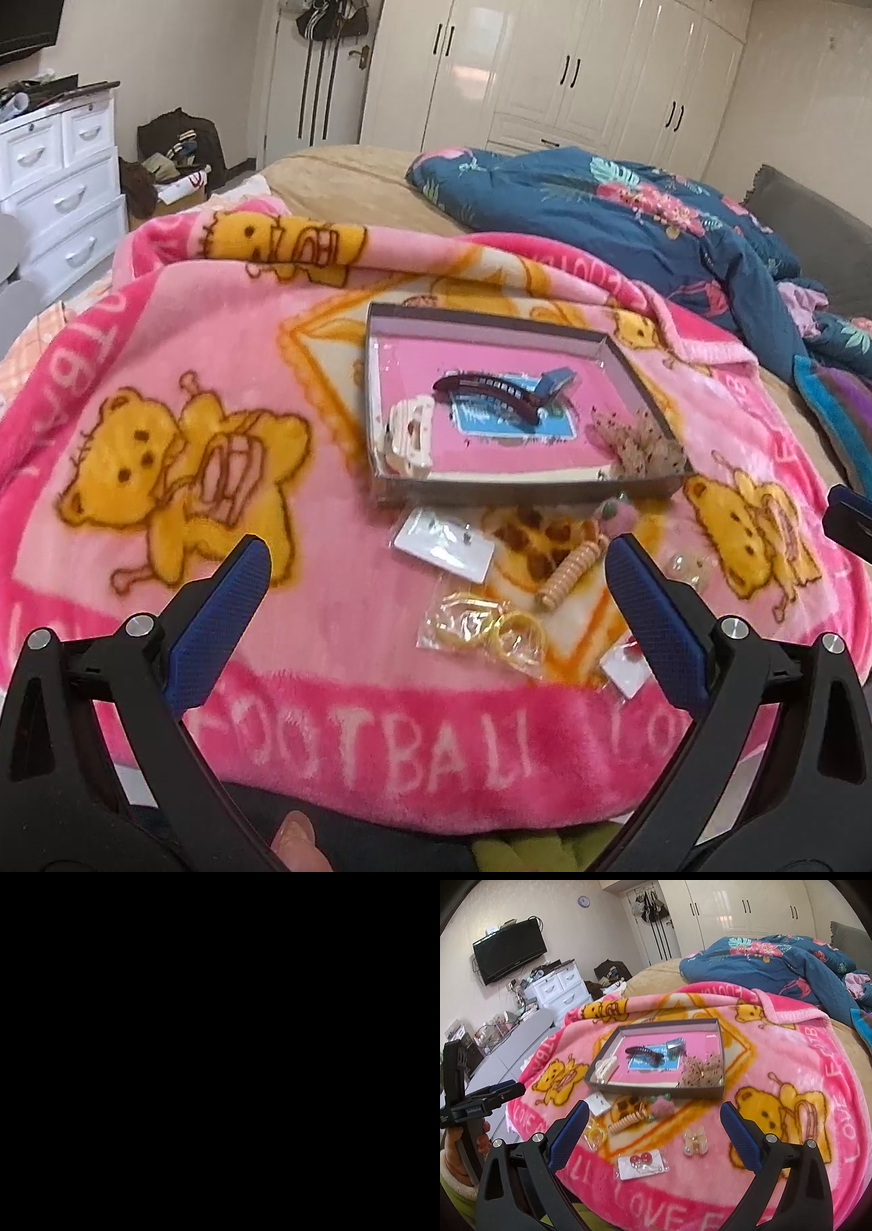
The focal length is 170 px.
How far are the shallow grey box @ (656, 1089) and the dotted bow @ (702, 1070) from each other (mm)? Roughly is fine.
roughly 97 millimeters
How far from the camera would you say the pink pompom @ (662, 1109) is (mm)? Roughly is fine.
roughly 269 millimeters
Can you tell me whether the grey bench @ (518, 1042) or the spot at pixel (609, 968) is closer to the camera?
the grey bench @ (518, 1042)
